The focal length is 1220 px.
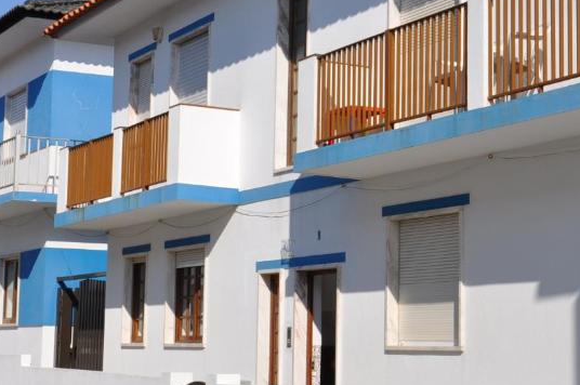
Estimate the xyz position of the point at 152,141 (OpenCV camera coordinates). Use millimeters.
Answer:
(-1930, -719, 17076)

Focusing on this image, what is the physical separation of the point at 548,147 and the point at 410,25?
1876 mm

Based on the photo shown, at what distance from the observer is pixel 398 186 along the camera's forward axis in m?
13.2

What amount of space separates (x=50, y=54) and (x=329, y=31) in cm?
1051

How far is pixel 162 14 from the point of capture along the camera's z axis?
62.1ft

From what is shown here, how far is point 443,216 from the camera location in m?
12.7

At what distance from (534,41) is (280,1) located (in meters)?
5.87

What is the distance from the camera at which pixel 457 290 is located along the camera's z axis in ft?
40.5

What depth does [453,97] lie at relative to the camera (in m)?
11.3

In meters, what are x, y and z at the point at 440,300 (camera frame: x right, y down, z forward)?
(1.55, 1.10, 12.59)

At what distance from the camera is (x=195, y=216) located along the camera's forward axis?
17457 millimetres

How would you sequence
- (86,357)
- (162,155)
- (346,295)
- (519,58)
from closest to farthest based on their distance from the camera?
1. (519,58)
2. (346,295)
3. (162,155)
4. (86,357)

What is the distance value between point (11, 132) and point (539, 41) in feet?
54.4

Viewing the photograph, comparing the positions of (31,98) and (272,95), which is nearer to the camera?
(272,95)

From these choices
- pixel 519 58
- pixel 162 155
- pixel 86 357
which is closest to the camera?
pixel 519 58

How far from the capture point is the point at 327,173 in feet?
44.1

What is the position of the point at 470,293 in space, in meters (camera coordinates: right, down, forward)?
(1.77, 0.99, 12.02)

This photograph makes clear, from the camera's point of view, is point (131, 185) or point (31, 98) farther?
point (31, 98)

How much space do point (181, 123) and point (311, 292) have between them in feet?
9.65

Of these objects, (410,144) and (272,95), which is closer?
(410,144)

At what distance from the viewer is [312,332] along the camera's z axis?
14.9m

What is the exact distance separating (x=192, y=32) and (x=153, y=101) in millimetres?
1413

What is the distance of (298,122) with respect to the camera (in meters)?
13.6
